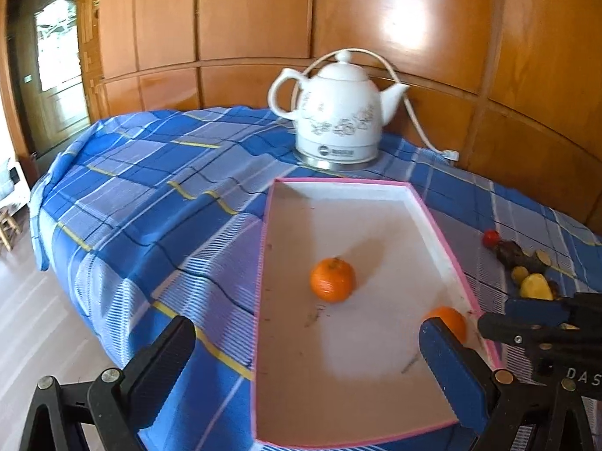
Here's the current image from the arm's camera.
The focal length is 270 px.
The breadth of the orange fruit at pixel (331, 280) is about 3.7 cm.
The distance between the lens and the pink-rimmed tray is 17.8 cm.
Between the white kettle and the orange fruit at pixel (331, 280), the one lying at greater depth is the white kettle.
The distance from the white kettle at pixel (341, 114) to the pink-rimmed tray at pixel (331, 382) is 35.0 cm.
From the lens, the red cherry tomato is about 29.8 cm away.
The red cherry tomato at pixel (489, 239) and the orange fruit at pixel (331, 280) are 24.1 cm apart.
